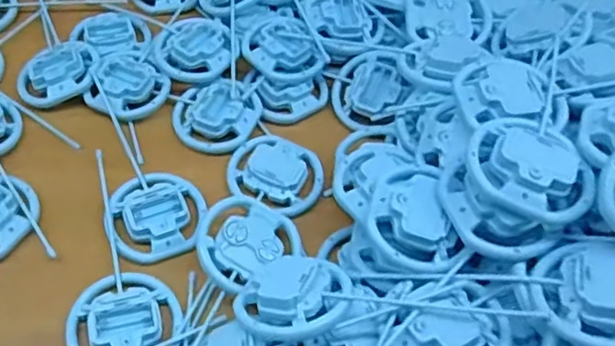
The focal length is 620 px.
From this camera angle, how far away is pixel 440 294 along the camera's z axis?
0.541m

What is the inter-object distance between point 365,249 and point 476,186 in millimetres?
127

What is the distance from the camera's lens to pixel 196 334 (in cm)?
57.2

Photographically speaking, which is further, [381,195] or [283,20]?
[283,20]

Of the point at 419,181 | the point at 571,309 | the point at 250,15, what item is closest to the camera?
the point at 571,309

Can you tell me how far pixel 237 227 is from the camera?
61.7cm

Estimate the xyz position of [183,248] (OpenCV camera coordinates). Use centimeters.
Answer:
(-12.7, 7.6, 62.0)

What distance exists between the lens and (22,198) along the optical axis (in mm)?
629

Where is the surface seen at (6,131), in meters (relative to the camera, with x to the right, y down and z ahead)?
(-0.349, -0.048, 0.685)

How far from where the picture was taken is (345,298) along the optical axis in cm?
54.7

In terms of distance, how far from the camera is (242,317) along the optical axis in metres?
0.542

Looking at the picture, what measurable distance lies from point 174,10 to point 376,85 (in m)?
0.309

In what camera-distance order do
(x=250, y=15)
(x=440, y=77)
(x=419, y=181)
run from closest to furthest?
(x=419, y=181)
(x=440, y=77)
(x=250, y=15)

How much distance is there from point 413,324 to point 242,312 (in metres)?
0.144

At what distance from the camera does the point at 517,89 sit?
1.947ft

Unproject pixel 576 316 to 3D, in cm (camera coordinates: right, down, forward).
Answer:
(19.6, 10.5, 49.0)

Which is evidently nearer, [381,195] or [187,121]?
[381,195]

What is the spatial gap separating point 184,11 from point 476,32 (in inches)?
15.36

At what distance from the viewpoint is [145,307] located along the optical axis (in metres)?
0.569

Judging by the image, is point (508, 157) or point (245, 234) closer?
point (508, 157)

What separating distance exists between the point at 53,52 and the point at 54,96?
6.3 centimetres

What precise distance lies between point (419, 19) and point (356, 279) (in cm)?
35.2

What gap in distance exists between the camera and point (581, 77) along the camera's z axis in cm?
63.2
